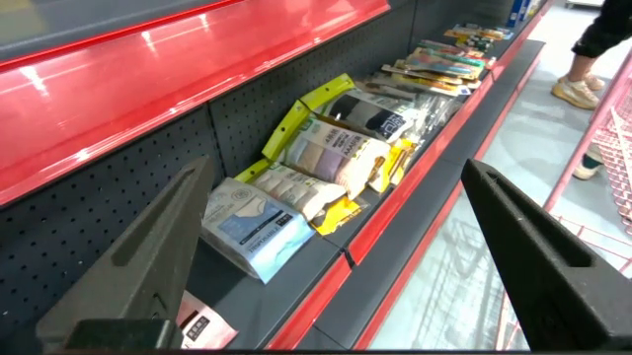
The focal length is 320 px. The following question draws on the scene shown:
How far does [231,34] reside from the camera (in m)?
0.170

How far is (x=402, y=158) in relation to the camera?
2.143ft

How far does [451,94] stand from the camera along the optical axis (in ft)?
2.959

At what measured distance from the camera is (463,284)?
106.7 centimetres

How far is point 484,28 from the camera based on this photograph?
1293mm

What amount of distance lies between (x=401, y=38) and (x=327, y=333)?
0.938 meters

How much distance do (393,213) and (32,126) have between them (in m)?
0.596

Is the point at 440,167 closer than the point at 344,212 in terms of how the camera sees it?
No

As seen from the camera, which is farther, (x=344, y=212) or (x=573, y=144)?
(x=573, y=144)

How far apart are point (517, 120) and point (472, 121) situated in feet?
1.509

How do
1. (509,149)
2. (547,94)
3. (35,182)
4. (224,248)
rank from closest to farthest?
(35,182), (224,248), (509,149), (547,94)

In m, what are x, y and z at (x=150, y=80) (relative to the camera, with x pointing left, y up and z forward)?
(0.074, 0.048, 0.145)

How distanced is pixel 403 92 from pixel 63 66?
0.796 meters

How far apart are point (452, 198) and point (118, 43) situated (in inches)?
46.18

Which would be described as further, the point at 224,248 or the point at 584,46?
the point at 584,46

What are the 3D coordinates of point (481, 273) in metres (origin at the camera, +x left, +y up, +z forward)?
(-0.560, -0.292, 1.096)

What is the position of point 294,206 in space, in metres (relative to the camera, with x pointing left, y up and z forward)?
(0.036, -0.034, 0.561)

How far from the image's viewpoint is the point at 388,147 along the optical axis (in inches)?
24.81

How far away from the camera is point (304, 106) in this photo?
72.6 cm

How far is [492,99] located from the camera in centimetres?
158.5

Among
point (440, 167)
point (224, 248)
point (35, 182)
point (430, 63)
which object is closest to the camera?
point (35, 182)

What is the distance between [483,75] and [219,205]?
90.6 centimetres

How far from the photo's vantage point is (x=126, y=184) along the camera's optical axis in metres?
0.524
